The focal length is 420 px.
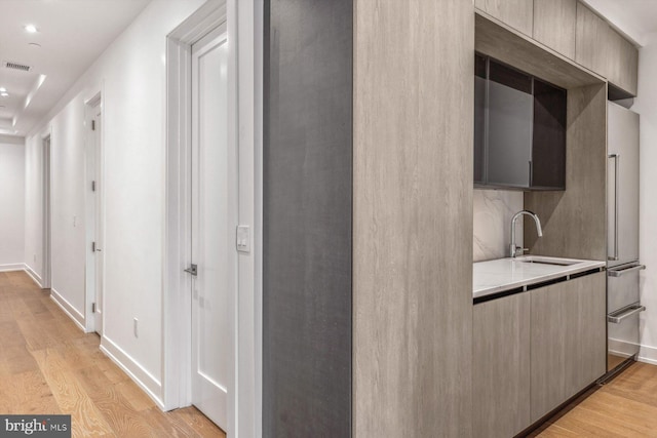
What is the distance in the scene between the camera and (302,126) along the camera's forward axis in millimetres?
1494

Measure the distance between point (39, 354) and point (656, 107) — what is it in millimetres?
5464

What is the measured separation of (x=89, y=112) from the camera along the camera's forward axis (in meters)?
4.07

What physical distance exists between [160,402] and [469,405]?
1831 millimetres

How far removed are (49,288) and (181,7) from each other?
5824mm

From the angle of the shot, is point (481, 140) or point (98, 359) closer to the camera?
point (481, 140)

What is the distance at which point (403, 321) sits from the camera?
148 cm

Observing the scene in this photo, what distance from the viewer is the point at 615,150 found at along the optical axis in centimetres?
308

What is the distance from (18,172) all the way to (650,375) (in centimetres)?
982

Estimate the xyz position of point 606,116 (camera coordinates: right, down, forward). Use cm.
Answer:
(193, -71, 294)

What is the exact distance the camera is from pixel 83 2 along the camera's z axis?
9.09 feet

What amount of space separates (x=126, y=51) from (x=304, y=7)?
2195mm

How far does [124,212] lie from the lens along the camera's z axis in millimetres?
3182

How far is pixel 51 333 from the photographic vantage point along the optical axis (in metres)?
4.19

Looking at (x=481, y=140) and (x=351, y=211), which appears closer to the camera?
(x=351, y=211)

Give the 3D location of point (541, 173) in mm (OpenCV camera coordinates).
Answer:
(1497, -318, 2969)

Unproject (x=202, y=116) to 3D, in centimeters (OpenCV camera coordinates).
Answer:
(-74, -60, 247)

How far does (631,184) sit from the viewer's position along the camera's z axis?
333cm

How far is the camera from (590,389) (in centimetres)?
286

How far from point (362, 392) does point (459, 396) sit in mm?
597

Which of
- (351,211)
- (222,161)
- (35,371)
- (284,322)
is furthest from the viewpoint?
(35,371)

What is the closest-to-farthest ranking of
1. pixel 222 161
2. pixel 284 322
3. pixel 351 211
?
pixel 351 211 → pixel 284 322 → pixel 222 161

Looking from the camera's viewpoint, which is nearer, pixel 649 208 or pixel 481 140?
pixel 481 140
